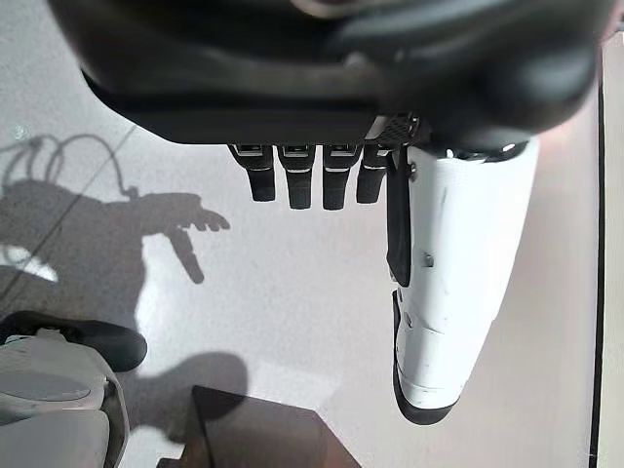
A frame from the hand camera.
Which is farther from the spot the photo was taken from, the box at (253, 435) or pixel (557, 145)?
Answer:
Pixel (557, 145)
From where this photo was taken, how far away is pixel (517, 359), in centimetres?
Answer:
115 centimetres
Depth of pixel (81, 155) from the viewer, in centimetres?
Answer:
52 centimetres
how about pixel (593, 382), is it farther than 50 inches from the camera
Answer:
Yes
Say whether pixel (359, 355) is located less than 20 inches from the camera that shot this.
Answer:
No
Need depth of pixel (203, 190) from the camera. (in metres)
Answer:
0.61 metres
